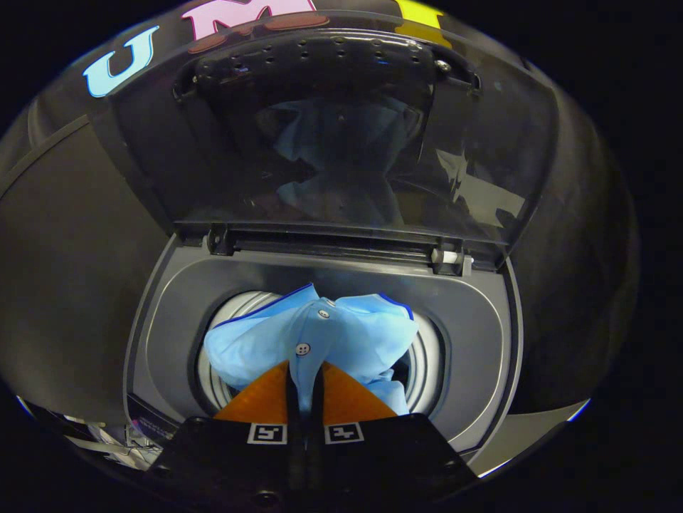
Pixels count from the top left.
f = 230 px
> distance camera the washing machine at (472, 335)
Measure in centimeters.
about 19.3 cm
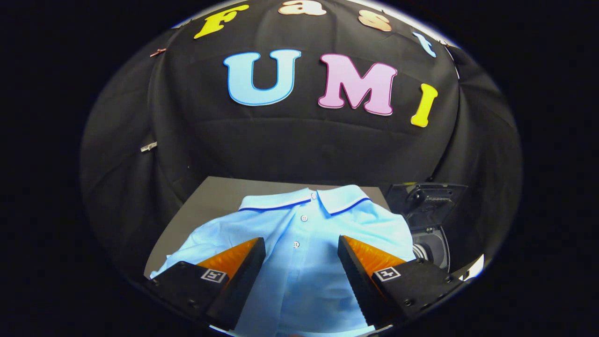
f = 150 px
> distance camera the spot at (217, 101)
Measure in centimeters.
about 52.8 cm
